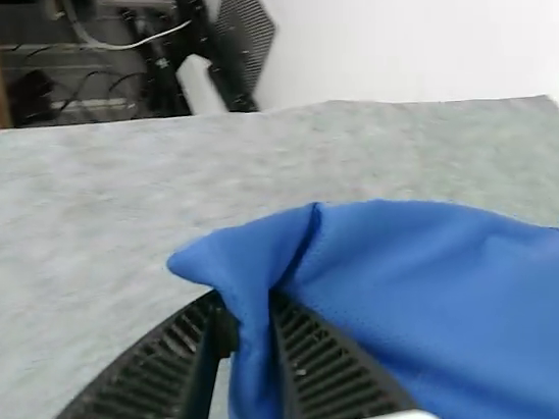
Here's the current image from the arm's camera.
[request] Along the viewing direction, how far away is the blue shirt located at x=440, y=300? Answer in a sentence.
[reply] The blue shirt located at x=440, y=300 sits about 17.2 cm away.
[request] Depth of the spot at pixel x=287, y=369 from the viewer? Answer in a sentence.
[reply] It's about 10.1 cm away.
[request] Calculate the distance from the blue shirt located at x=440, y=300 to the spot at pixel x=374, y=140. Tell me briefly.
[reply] Roughly 26.4 cm in a straight line.
